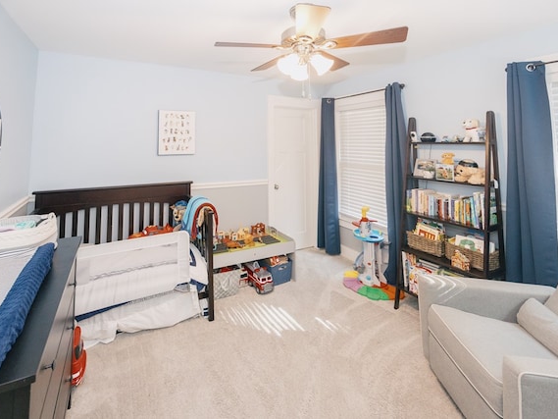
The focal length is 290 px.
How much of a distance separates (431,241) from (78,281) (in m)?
2.75

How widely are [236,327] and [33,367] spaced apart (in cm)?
190

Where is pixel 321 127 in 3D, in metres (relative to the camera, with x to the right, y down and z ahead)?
(0.57, -1.12, 3.98)

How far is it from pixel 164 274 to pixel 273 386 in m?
1.17

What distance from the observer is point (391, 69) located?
10.2ft

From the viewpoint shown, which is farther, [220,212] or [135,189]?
[220,212]

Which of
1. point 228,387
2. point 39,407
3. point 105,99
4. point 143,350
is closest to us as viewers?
point 39,407

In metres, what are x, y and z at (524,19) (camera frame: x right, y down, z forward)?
(1.64, -1.27, 1.94)

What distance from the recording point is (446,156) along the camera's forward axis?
2.50 meters

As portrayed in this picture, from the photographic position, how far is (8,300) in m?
0.75

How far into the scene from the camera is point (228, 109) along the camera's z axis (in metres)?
3.44

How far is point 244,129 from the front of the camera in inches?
140

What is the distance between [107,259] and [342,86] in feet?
10.7

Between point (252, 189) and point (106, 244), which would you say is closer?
point (106, 244)

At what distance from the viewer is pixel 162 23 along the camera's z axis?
6.75 ft

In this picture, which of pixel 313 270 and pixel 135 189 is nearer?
pixel 135 189

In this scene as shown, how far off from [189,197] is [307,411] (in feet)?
7.35

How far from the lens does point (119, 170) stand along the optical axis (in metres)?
2.98

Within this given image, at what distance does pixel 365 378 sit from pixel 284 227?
2437mm

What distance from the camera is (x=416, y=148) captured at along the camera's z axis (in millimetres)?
2868

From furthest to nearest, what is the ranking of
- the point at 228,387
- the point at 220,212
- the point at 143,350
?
the point at 220,212, the point at 143,350, the point at 228,387

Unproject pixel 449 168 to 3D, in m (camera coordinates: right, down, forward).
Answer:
(1.42, -0.34, 2.43)

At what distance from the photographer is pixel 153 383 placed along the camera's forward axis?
182cm
